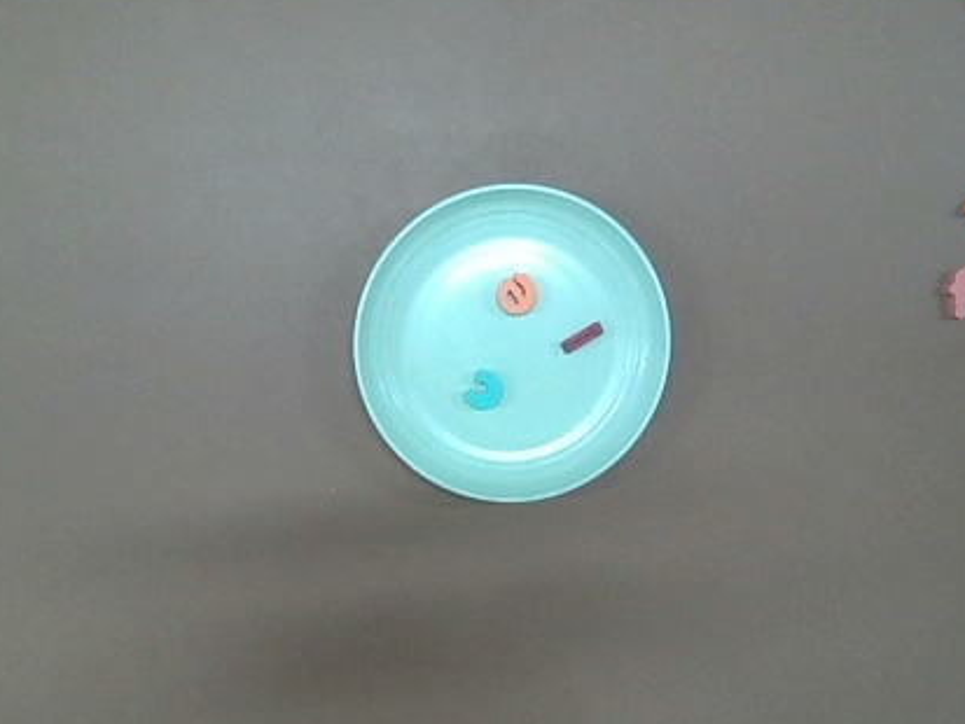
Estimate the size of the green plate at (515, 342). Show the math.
Real size: about 19.9 cm
Edges: (512, 185), (512, 503)
Apparent size = 503 - 185 = 318 px
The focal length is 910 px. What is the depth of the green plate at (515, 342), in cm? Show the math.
Distance from the camera = focal length * real size / apparent size = 910 * 19.9 / 318 = 56.9 cm
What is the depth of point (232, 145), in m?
0.563
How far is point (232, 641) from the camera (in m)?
0.614
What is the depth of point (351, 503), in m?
0.602
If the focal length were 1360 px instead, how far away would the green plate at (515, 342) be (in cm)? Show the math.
Distance from the camera = focal length * real size / apparent size = 1360 * 19.9 / 318 = 85.1 cm
